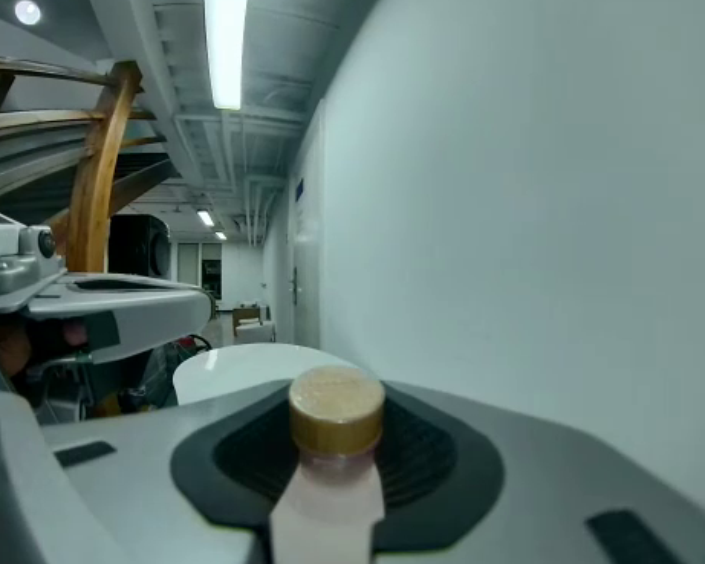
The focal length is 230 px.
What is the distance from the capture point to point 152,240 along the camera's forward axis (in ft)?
4.937

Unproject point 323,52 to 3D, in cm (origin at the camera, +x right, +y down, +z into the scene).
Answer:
(-14.9, -129.7, 95.5)

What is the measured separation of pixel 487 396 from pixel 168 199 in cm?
363.2

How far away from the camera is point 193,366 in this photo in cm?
58.3

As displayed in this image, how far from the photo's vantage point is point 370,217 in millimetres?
648

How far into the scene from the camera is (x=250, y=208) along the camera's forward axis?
2673 mm

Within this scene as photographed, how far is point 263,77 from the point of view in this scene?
3.538 ft

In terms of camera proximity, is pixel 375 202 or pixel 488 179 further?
pixel 375 202

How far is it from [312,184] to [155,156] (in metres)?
2.171

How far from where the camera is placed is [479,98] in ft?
0.956

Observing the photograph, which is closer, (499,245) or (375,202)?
(499,245)

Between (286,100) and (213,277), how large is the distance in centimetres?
296.5

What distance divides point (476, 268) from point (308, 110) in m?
1.542

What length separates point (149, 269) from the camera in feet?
4.810

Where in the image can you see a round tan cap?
(337, 414)

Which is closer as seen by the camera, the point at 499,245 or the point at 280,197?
the point at 499,245

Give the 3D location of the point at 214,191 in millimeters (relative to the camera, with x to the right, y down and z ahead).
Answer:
(-1645, -1072, 2376)

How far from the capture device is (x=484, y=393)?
330mm
